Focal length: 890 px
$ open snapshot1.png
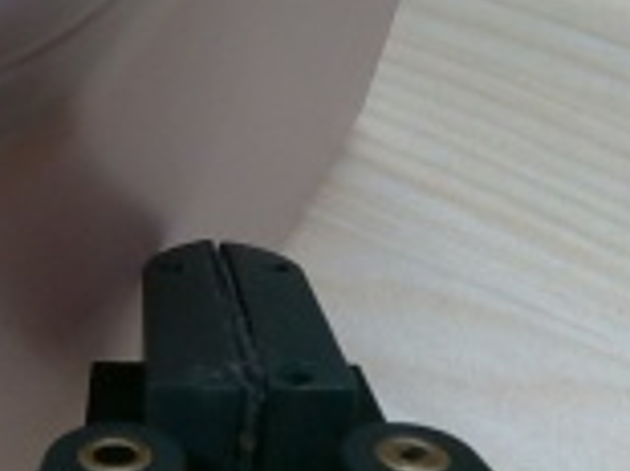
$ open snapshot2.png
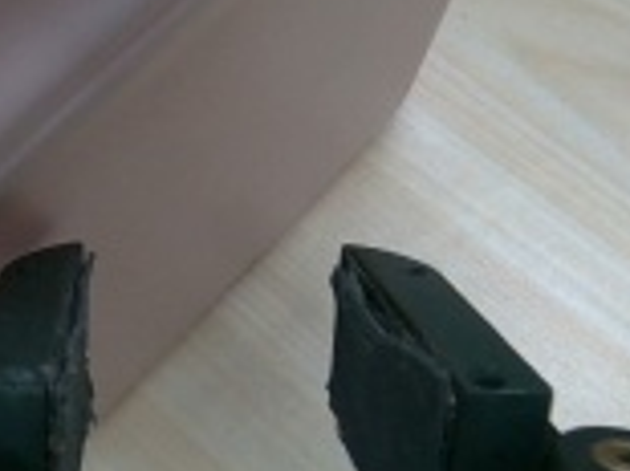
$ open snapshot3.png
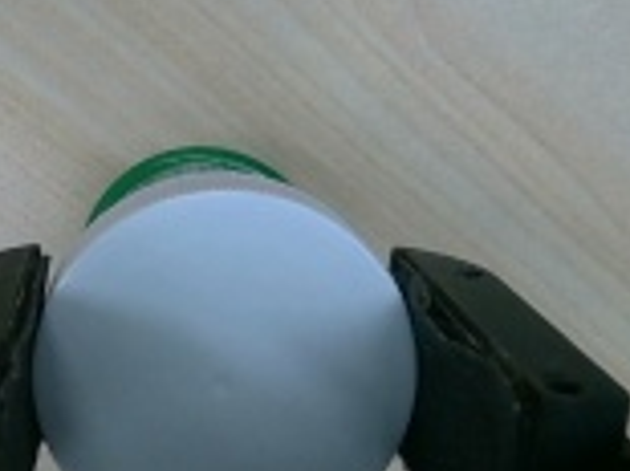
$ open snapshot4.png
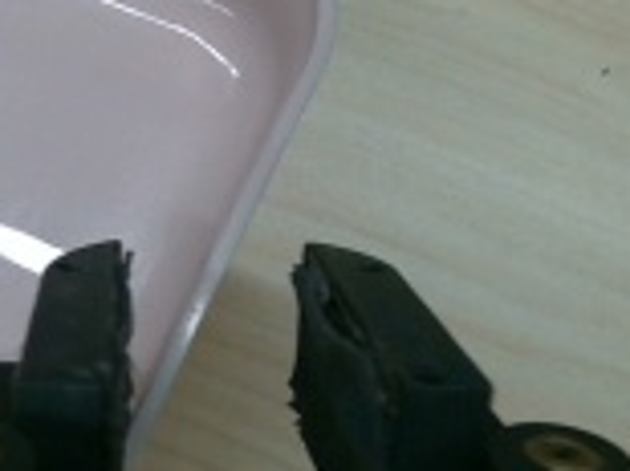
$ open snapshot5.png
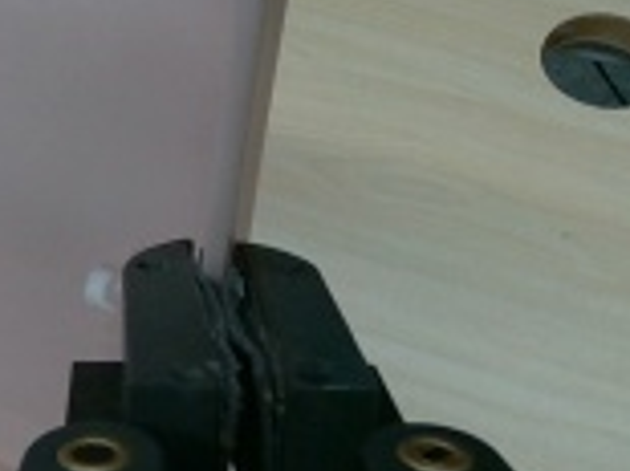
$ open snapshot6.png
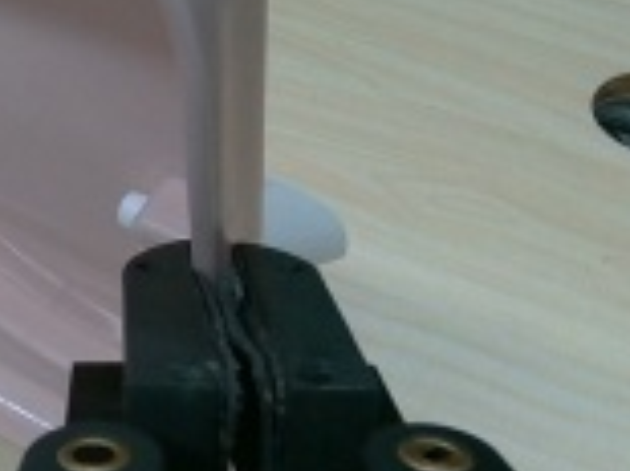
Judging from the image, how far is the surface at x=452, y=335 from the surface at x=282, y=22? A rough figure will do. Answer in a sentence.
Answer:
Taking depth into account, the surface at x=452, y=335 and the surface at x=282, y=22 are 19 cm apart.
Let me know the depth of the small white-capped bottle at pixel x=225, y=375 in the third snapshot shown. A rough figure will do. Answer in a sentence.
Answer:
The image puts the small white-capped bottle at pixel x=225, y=375 in the third snapshot shown at a depth of 8 cm.
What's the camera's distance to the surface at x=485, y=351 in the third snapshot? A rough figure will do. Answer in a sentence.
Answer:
From where the picture was taken, the surface at x=485, y=351 in the third snapshot is about 8 cm away.
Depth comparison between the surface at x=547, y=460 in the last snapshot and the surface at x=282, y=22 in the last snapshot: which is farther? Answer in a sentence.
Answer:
From the camera's viewpoint, the farther of the surface at x=547, y=460 in the last snapshot and the surface at x=282, y=22 in the last snapshot is the surface at x=282, y=22 in the last snapshot.
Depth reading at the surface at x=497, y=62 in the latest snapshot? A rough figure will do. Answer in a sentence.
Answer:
The surface at x=497, y=62 in the latest snapshot has a depth from the camera of 45 cm.
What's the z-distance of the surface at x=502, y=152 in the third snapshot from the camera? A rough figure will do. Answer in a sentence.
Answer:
Relative to the camera, the surface at x=502, y=152 in the third snapshot sits at a depth of 16 cm.
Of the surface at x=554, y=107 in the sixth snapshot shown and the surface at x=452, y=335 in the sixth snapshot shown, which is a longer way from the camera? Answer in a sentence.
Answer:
Given the surface at x=554, y=107 in the sixth snapshot shown and the surface at x=452, y=335 in the sixth snapshot shown, the farther one from the lens is the surface at x=554, y=107 in the sixth snapshot shown.
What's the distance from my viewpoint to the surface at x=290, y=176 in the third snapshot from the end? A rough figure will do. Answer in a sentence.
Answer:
The camera sees the surface at x=290, y=176 in the third snapshot from the end at a depth of 22 cm.
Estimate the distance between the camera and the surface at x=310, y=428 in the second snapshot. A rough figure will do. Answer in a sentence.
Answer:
The distance between the camera and the surface at x=310, y=428 in the second snapshot comes out to 20 cm.
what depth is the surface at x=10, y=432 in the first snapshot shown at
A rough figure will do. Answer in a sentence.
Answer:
Along the camera's viewing axis, the surface at x=10, y=432 in the first snapshot shown is 11 cm out.
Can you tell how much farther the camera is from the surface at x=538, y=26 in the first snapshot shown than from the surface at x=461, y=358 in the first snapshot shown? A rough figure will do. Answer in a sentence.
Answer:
The extra depth of the surface at x=538, y=26 in the first snapshot shown over the surface at x=461, y=358 in the first snapshot shown is 7 cm.
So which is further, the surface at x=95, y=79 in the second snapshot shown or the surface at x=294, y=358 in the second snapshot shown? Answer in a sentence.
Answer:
Between the surface at x=95, y=79 in the second snapshot shown and the surface at x=294, y=358 in the second snapshot shown, the one lying at greater depth is the surface at x=294, y=358 in the second snapshot shown.
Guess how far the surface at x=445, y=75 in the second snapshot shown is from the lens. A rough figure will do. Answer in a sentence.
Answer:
Seen from the camera, the surface at x=445, y=75 in the second snapshot shown lies at a depth of 24 cm.
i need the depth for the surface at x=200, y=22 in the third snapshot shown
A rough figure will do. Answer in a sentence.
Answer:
The camera is separated from the surface at x=200, y=22 in the third snapshot shown by 15 cm.
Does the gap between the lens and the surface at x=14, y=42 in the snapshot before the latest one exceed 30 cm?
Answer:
no
